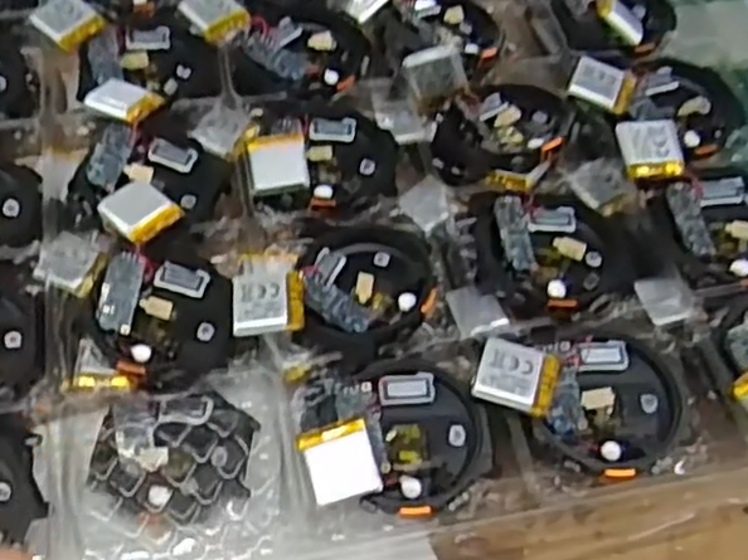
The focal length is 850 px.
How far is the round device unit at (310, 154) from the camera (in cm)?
32.3
